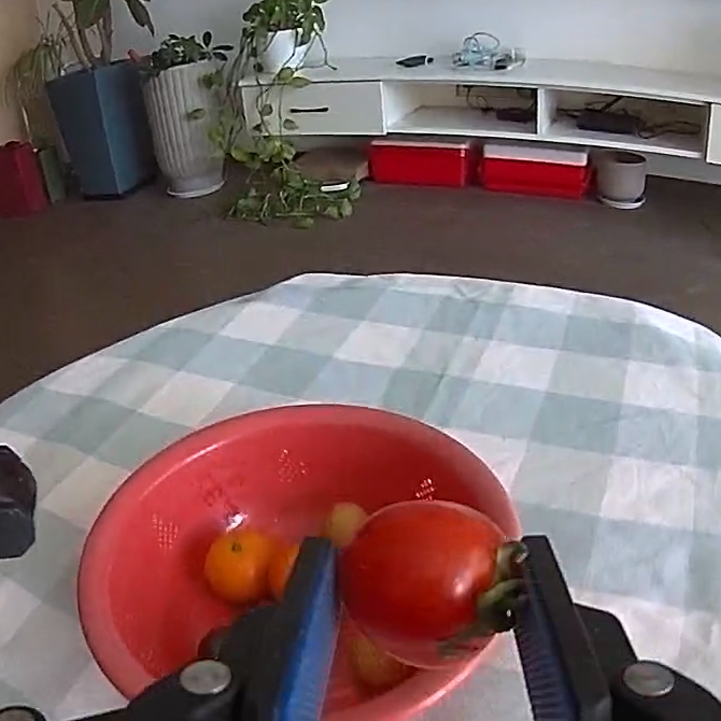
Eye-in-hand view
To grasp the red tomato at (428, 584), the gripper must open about 0.03 m.
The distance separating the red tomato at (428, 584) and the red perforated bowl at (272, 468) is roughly 0.26 m.
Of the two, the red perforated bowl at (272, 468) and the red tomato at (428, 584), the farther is the red perforated bowl.
